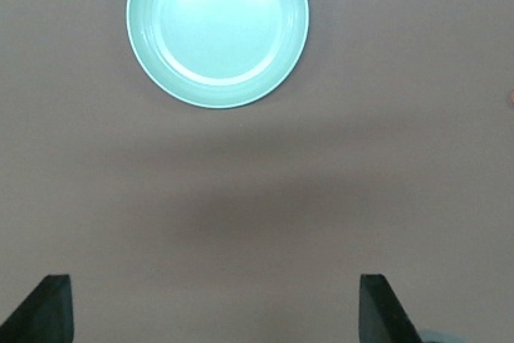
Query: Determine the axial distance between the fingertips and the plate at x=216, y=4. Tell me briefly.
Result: 15.3 in.
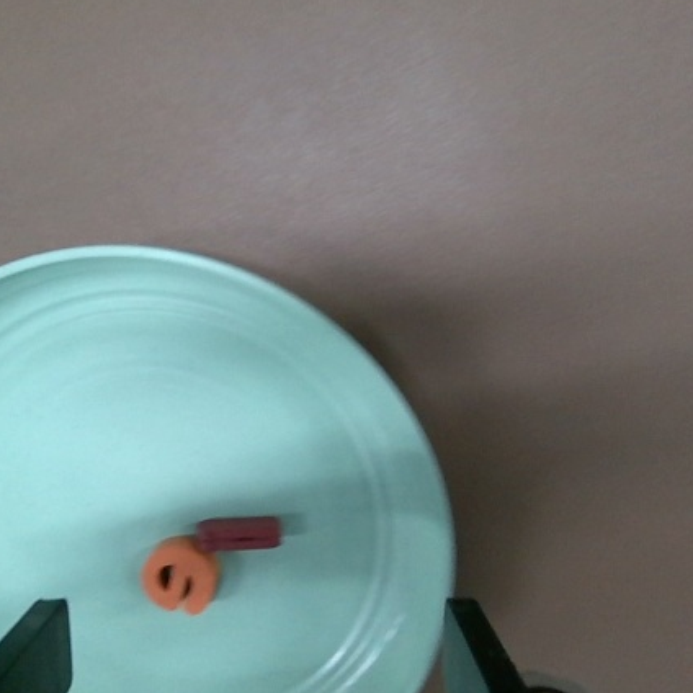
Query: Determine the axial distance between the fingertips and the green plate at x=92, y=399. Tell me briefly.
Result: 1.8 in.
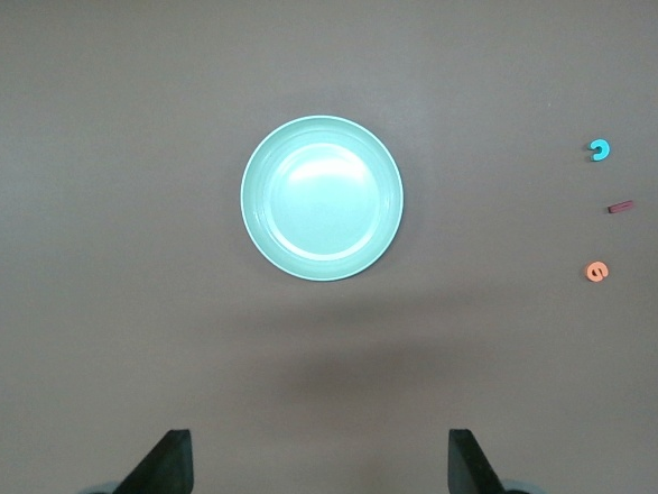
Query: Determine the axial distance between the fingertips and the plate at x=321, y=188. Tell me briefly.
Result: 15.3 in.
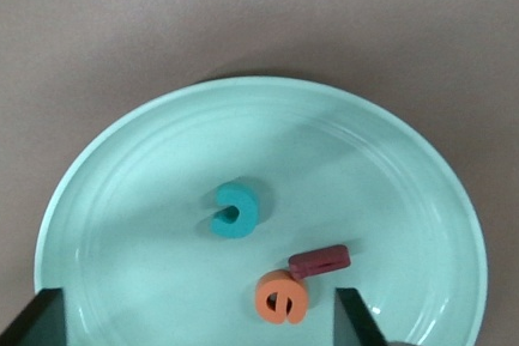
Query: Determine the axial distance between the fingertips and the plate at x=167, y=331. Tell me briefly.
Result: 2.2 in.
